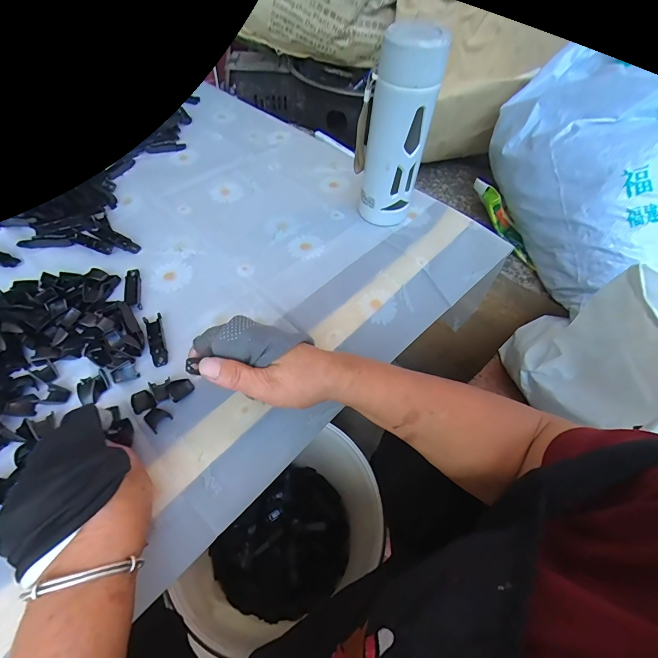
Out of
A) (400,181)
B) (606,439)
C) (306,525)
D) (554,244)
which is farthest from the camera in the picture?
(306,525)

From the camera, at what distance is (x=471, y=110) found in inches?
25.48

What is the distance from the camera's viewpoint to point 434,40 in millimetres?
328

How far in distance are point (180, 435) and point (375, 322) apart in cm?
23.3

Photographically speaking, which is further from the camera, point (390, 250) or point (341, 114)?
point (341, 114)

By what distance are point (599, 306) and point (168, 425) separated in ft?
1.584

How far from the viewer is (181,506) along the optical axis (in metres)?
0.286

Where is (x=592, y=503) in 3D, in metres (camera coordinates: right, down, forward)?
(0.152, 0.101, 0.197)

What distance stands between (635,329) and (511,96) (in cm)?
49.9

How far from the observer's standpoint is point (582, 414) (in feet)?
1.330

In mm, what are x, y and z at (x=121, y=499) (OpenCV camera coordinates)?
(-142, 117, 233)

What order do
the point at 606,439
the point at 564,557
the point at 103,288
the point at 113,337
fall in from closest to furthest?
the point at 564,557 → the point at 606,439 → the point at 113,337 → the point at 103,288

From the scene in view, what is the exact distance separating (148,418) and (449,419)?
0.888ft

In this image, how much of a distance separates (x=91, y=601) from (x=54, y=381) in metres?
0.215

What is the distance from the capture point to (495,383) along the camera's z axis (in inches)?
20.58

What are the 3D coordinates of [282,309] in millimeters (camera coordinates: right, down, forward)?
(-54, -23, 398)

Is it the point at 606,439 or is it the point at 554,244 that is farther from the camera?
the point at 554,244

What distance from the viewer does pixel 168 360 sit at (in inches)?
13.90

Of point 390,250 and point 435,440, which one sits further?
point 390,250

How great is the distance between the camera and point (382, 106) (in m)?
0.377

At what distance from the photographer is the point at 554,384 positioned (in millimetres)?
443

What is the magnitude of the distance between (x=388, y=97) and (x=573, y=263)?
0.358 metres

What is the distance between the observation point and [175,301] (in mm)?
398
